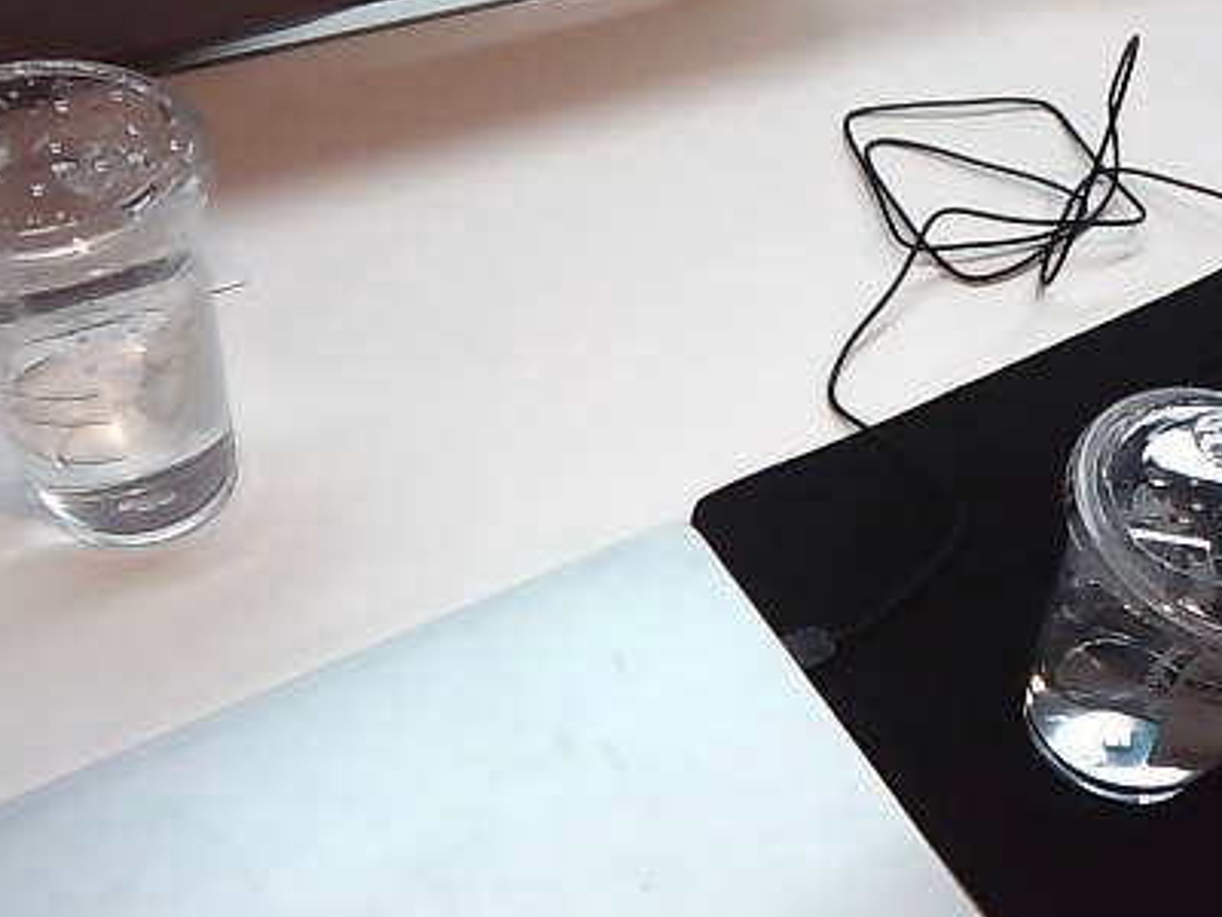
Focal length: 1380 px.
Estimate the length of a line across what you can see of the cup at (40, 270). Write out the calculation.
Physical span ≈ 15.6 cm
Edges: (20, 61), (65, 524)
Span in the image = √((65 − 20)² + (524 − 61)²) = 465 px
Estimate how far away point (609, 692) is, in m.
0.457
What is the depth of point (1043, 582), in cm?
52.4
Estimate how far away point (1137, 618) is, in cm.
38.7
